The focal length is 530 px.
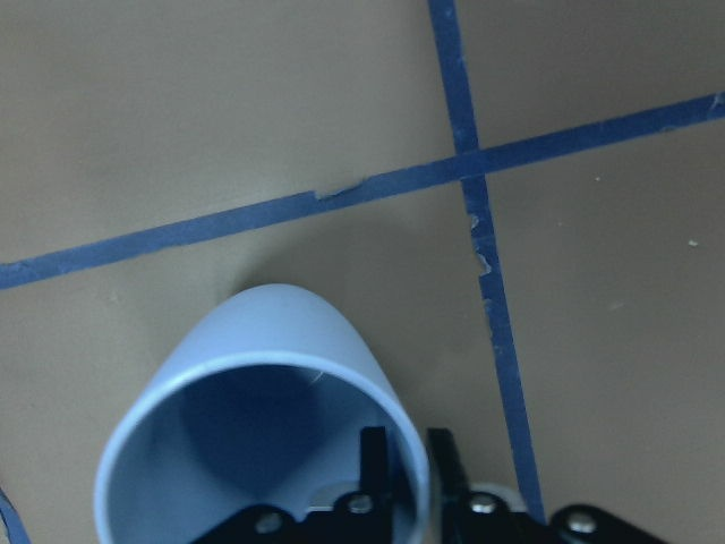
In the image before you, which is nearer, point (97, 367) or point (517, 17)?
point (517, 17)

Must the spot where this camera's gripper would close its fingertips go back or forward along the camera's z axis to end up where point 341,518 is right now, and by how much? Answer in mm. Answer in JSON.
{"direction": "back", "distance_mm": 51}

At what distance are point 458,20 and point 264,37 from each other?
7.4cm

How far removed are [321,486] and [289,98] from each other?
14.6 centimetres

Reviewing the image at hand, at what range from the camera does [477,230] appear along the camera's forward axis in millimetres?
219

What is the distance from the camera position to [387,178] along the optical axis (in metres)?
0.213

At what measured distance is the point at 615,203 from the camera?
217 millimetres

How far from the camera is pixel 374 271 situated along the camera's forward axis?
0.221 metres

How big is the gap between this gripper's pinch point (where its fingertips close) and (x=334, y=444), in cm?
4.9

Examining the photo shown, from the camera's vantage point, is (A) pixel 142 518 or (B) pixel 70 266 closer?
(A) pixel 142 518

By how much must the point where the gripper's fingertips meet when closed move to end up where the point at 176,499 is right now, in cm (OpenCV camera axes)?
(-7.2, 1.3, 0.4)

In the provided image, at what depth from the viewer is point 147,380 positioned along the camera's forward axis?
9.07 inches

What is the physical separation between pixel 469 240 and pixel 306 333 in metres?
0.094

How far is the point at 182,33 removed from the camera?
0.199 meters

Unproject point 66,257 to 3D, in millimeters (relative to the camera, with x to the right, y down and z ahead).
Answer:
(-124, -7, 217)

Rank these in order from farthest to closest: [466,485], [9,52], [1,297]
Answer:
[1,297] > [9,52] > [466,485]

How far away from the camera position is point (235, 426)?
0.206 m

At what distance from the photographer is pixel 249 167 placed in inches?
8.29

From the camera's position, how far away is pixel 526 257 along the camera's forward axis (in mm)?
222

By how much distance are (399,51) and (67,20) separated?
0.412 ft

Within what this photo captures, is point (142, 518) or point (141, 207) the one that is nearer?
point (142, 518)

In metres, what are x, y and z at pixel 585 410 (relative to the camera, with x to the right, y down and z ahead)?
(0.100, 0.062, 0.238)

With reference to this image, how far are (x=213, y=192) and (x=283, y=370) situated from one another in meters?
0.081

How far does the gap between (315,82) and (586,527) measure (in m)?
0.172

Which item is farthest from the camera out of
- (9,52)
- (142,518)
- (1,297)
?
(1,297)

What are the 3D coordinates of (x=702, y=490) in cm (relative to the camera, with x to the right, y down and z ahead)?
(16.1, 10.3, 24.9)

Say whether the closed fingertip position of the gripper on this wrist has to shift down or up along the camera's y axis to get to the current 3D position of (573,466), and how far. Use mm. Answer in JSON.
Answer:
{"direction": "down", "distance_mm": 32}
